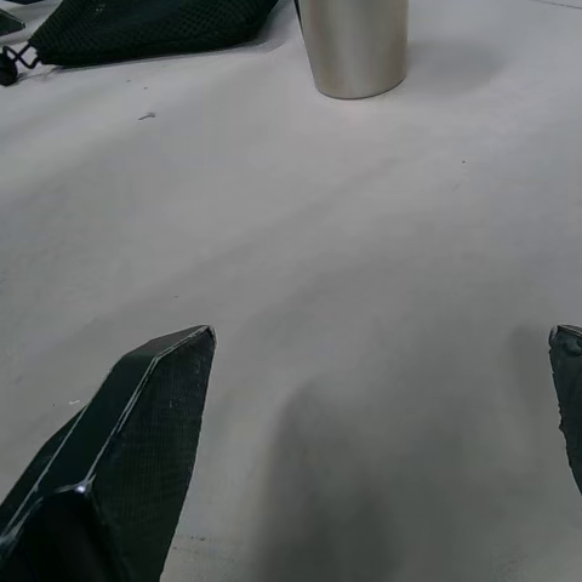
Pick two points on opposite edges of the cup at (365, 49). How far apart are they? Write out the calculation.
True size ≈ 4.7 cm
Edges: (306, 49), (406, 49)
Size in pixels = 406 − 306 = 100 px
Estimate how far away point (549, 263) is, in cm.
14.5
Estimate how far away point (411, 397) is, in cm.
12.1
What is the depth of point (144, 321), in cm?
15.0
